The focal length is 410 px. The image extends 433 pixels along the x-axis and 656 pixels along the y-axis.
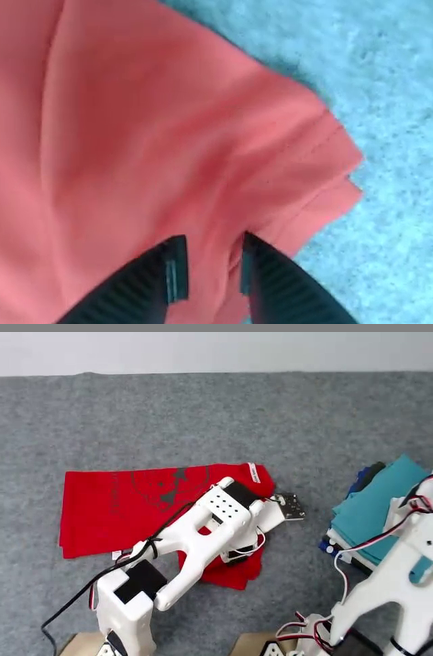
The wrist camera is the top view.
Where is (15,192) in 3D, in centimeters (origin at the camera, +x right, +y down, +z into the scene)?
(-6.4, 1.0, 13.1)

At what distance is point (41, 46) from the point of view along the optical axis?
0.116 meters

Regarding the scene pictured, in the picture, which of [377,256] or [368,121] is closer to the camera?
[368,121]

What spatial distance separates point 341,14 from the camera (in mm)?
113

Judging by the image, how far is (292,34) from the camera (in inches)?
4.52

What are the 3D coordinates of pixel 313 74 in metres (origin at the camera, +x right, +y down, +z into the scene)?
(0.028, -0.025, 0.120)

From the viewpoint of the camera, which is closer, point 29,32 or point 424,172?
point 29,32

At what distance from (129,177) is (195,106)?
3.1cm

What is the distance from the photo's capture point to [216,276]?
0.139 metres

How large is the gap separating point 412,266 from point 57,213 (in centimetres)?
12.8

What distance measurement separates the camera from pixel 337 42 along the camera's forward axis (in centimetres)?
11.6

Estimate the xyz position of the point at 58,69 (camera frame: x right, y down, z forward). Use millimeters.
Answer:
(-45, -26, 118)

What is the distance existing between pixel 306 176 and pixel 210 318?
6.4 cm

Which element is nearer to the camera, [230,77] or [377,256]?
[230,77]

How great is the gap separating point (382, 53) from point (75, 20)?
85mm

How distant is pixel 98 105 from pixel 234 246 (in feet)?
0.202

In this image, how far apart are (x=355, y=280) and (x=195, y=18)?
111 mm

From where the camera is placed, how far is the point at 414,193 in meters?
0.140

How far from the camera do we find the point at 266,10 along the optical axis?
0.368 ft

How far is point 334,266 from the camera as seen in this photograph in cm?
15.3

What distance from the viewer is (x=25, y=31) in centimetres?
11.4
